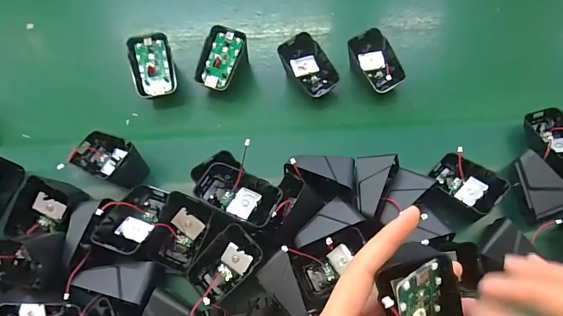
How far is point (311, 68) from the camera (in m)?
0.387
